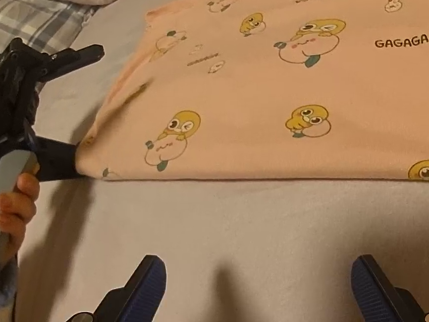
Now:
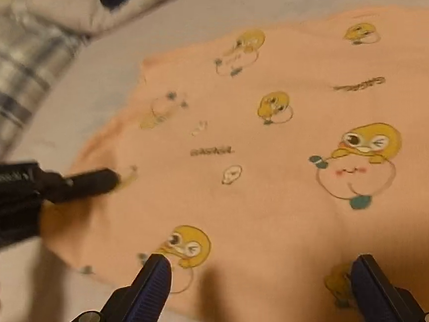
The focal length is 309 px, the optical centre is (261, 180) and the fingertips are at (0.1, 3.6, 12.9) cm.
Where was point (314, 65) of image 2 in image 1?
out of view
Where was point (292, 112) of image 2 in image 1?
[265, 25]
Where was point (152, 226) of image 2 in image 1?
[157, 117]
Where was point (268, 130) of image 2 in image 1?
[247, 38]
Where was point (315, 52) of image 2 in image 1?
out of view
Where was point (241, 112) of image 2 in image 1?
[226, 32]
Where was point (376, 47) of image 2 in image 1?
out of view
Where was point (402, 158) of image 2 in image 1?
[346, 37]
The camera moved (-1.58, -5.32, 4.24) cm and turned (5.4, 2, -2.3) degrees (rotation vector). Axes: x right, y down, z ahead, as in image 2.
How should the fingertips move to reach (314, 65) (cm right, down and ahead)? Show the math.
Match in image 1: out of view, so can't triangulate
Depth by eye ≈ 18.1 cm
Right of the camera ≈ 3.3 cm
Down from the camera ≈ -7.1 cm
From the fingertips = (right, down, depth) - fingertips = (3.3, -7.1, 18.1) - (0.1, 3.6, 12.9) = (3.2, -10.7, 5.2) cm
If I closed now, would that point be between the fingertips? no
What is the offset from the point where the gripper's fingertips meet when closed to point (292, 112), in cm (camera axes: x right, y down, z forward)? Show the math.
Match in image 1: (265, 25)
Lens distortion: too large to triangulate
Depth by eye ≈ 16.5 cm
Right of the camera = (x - centre x) · depth / focal length = (292 - 261) · 16.5 / 309 = 1.7 cm
Down from the camera = (y - centre y) · depth / focal length = (112 - 180) · 16.5 / 309 = -3.6 cm
From the fingertips = (right, down, depth) - fingertips = (1.7, -3.6, 16.5) - (0.1, 3.6, 12.9) = (1.6, -7.2, 3.6) cm
If I closed now, would that point be between the fingertips? no
